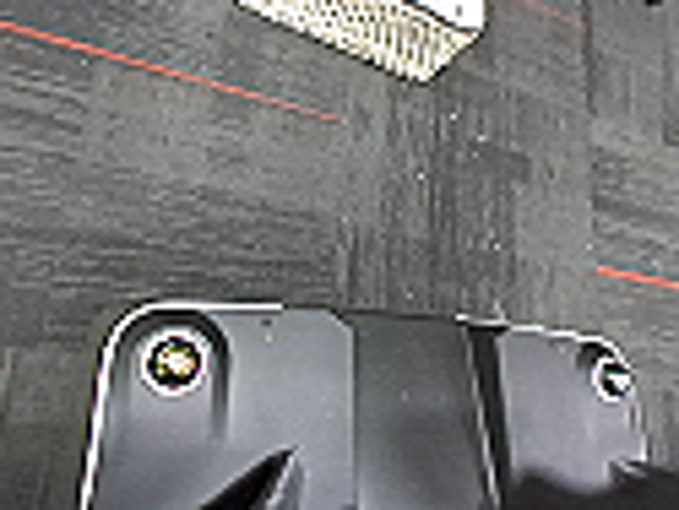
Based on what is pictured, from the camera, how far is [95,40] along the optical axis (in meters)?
0.730

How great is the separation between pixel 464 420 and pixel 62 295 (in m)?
0.532

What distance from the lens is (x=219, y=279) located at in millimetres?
733

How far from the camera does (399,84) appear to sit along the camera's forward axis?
0.942 meters

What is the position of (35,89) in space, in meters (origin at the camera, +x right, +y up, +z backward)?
(-0.411, 0.224, -0.684)

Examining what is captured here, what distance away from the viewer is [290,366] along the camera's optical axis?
1.541 ft

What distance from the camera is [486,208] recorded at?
97.0 centimetres

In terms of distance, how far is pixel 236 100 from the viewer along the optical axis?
2.630 ft

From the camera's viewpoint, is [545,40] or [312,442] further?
[545,40]

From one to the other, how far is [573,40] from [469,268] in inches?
27.14

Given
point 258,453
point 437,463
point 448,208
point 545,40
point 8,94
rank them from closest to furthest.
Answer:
point 258,453, point 437,463, point 8,94, point 448,208, point 545,40

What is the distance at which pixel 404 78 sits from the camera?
3.122 ft

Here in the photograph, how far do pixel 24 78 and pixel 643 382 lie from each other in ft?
4.151

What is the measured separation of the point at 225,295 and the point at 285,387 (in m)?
0.301

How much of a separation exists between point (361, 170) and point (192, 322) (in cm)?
49.4

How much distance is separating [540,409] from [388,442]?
0.211 m

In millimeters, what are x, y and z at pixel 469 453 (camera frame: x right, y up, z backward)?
(153, -232, -555)

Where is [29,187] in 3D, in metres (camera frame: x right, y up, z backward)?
(-0.404, 0.088, -0.657)

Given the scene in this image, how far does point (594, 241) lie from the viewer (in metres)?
1.070

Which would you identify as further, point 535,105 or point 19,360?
point 535,105

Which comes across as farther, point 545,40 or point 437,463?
point 545,40

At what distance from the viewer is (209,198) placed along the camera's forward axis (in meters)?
0.751

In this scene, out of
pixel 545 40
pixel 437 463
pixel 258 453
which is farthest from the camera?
pixel 545 40
